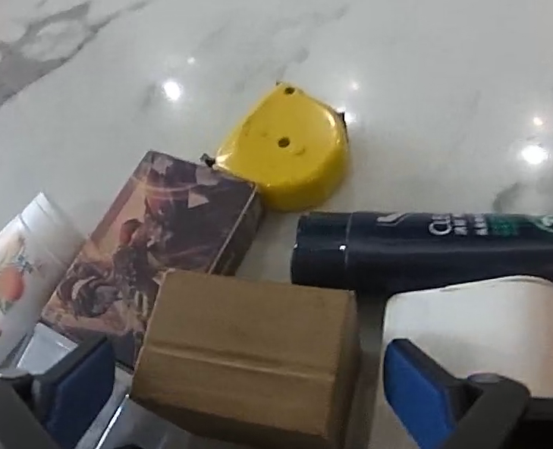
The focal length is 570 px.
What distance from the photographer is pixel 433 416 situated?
106mm

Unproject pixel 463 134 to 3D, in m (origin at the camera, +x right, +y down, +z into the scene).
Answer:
(0.084, -0.040, 0.242)

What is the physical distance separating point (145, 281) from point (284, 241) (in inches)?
2.32

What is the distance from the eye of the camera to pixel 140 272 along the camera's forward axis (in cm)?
20.8

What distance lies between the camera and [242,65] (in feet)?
0.941

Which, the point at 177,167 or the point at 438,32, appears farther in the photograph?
the point at 438,32

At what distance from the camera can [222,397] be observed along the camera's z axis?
0.473 feet

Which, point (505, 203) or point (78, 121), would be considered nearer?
point (505, 203)

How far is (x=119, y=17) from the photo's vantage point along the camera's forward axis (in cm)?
33.1

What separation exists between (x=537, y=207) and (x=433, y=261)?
7.0cm

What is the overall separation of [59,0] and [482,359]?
35.6 cm

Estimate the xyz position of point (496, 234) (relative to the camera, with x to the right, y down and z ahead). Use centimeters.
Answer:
(7.4, 0.4, 18.0)

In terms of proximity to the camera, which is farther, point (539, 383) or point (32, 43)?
point (32, 43)

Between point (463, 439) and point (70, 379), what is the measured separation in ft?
0.256

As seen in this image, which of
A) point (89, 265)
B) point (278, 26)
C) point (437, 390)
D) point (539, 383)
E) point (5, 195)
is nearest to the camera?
point (437, 390)

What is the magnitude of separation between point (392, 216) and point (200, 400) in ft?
0.303

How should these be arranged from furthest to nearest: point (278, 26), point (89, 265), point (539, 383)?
point (278, 26) → point (89, 265) → point (539, 383)

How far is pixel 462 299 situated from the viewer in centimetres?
16.5

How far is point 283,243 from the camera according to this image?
0.231 metres

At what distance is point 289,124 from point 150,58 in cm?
11.5

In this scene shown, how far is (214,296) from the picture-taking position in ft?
0.519

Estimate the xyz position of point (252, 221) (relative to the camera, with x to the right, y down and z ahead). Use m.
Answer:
(-0.010, -0.001, 0.224)

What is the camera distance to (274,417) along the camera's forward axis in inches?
5.52
